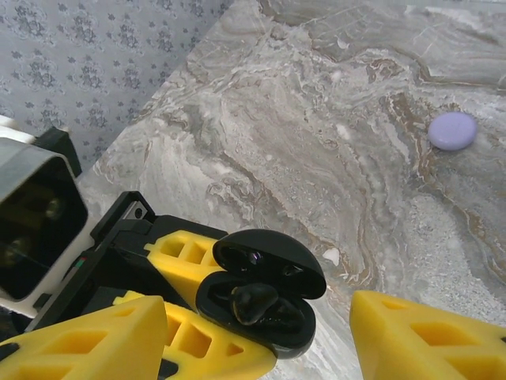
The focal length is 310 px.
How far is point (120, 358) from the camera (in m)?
0.065
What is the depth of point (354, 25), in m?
0.526
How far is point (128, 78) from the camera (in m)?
0.685
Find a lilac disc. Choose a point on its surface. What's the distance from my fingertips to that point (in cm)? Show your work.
Where the fingertips would meet: pixel (257, 307), depth ≈ 9.3 cm
Lilac disc: pixel (452, 131), depth ≈ 35.8 cm
Forward = object depth − fingertip depth = 35.8 − 9.3 = 26.5 cm
Right of the fingertips ≈ 23.1 cm
Down from the fingertips ≈ -10.5 cm
Straight-line distance = √(forward² + right² + down²) = √(26.5² + 23.1² + (-10.5)²) = 36.7 cm
